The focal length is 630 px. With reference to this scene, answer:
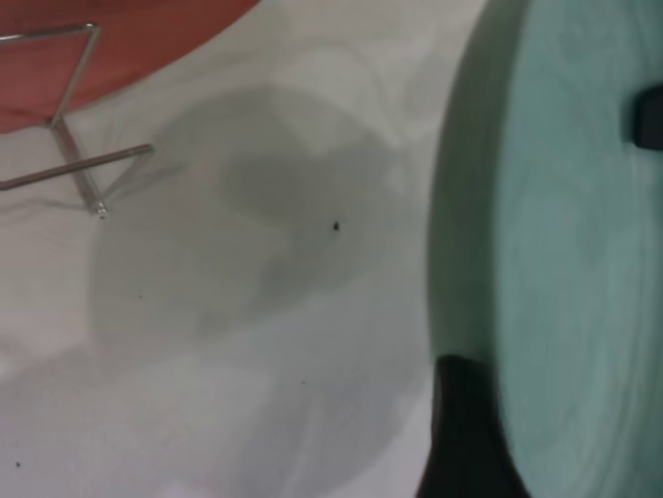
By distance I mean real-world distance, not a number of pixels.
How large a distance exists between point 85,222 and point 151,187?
33mm

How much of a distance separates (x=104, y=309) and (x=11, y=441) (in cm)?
5.9

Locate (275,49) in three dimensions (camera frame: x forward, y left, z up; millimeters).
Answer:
(333, 33, 108)

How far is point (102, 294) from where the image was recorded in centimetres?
26.7

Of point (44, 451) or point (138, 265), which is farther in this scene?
point (138, 265)

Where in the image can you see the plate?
(579,260)

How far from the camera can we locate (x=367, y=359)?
0.346 metres

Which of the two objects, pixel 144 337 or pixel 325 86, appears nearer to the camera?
pixel 144 337

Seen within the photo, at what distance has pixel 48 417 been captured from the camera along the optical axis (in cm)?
25.0

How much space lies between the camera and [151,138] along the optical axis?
11.32 inches

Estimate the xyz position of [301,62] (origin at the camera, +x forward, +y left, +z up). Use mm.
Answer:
(343, 20, 104)

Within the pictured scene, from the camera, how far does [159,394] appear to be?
0.907ft

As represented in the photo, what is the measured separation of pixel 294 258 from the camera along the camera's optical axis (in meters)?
0.326

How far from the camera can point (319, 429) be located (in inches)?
12.72

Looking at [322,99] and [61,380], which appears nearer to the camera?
[61,380]

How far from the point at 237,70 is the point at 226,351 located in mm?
139

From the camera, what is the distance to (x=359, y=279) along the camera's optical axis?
0.349m

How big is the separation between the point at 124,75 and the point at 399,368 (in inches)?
8.27
